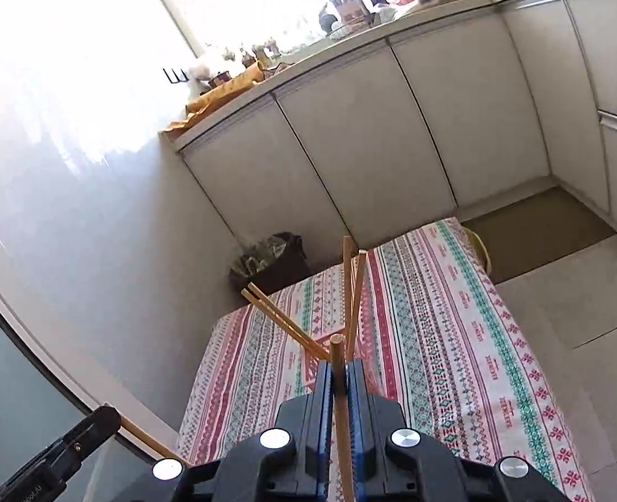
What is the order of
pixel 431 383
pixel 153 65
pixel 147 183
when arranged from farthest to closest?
pixel 153 65
pixel 147 183
pixel 431 383

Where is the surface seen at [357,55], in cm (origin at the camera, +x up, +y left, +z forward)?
(61.2, -13.5, 94.8)

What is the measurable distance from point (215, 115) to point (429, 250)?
83.2 cm

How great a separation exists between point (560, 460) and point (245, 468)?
34.0cm

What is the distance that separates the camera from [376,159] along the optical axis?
1.110 meters

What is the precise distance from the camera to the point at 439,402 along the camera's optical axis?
369 mm

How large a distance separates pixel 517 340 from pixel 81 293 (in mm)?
795

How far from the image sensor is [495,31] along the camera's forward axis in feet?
2.707

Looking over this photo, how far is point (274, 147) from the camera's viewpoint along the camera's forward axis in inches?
44.42

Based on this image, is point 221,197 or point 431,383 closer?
point 431,383

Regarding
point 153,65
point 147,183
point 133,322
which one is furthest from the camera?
point 153,65

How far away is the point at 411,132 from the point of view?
1.050 metres

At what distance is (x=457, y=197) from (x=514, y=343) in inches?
34.20

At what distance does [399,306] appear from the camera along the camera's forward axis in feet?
1.831

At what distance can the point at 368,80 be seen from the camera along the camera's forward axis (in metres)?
0.983

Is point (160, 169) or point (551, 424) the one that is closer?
point (551, 424)

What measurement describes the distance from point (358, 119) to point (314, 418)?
3.559 feet

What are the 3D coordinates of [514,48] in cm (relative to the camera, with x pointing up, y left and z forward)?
(69.0, -64.2, 83.9)

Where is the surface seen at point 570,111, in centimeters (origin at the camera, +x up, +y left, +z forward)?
(42.5, -72.2, 71.5)

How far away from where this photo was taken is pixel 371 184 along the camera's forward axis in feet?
3.792

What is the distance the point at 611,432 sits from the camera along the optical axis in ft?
1.267

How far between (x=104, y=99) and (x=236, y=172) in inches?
21.33

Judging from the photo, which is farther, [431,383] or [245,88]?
[245,88]
